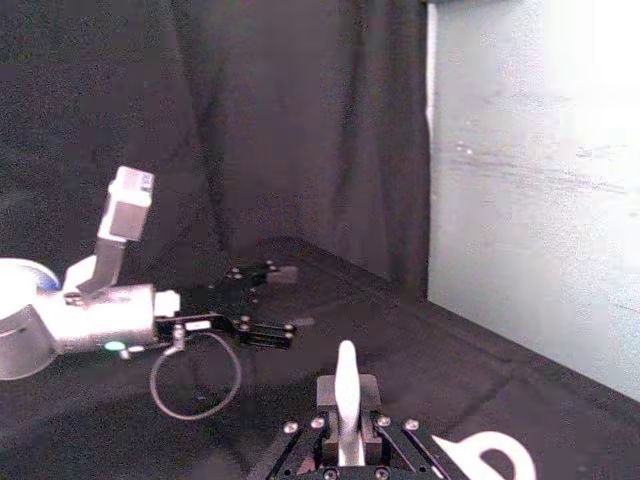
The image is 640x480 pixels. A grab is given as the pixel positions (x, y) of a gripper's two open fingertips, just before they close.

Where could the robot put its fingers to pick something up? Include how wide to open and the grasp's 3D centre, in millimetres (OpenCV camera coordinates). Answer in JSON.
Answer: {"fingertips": [[465, 419], [511, 476]], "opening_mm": 66, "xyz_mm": [153, 188, 358]}

